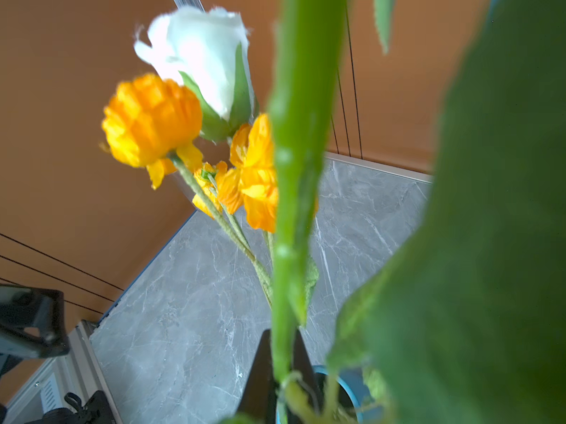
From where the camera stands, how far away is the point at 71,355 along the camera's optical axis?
592 millimetres

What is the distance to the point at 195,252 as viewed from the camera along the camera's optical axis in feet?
2.105

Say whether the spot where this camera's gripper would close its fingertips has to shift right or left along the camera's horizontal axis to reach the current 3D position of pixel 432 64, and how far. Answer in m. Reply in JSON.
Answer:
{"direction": "right", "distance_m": 0.251}

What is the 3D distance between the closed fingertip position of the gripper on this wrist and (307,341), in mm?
378

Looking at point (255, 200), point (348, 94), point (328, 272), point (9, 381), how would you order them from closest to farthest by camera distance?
point (255, 200) → point (328, 272) → point (348, 94) → point (9, 381)

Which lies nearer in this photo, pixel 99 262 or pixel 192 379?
pixel 192 379

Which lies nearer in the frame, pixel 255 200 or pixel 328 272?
pixel 255 200

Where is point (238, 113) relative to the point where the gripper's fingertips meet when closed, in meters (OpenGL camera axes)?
(-0.020, 0.094, -0.021)

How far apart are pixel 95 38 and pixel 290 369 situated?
69.5 centimetres

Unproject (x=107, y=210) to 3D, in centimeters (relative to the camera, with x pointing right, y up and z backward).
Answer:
(-45.4, 0.4, -61.2)

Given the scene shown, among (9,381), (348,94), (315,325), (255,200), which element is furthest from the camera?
(9,381)

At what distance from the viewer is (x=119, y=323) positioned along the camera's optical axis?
0.597 m

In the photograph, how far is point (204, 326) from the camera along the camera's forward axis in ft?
1.686

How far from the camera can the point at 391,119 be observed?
512 mm

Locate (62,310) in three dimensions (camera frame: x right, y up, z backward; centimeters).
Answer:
(-15.4, -6.4, -16.6)

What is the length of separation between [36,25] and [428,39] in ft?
2.259

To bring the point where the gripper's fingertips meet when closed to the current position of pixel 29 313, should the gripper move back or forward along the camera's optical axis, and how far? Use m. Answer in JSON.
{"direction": "forward", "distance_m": 0.060}

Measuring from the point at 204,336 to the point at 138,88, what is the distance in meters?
0.528

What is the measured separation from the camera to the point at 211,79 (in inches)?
4.15

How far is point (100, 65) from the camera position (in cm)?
51.1

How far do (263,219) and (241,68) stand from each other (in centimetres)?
6.8

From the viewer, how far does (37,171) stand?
0.490 meters

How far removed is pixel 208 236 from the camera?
2.160 feet

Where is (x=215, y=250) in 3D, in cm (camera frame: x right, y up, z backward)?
(-17.5, -9.4, -62.2)

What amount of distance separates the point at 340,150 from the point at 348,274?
0.353m

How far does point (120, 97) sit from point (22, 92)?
60.5 centimetres

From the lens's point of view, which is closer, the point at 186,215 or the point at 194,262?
the point at 194,262
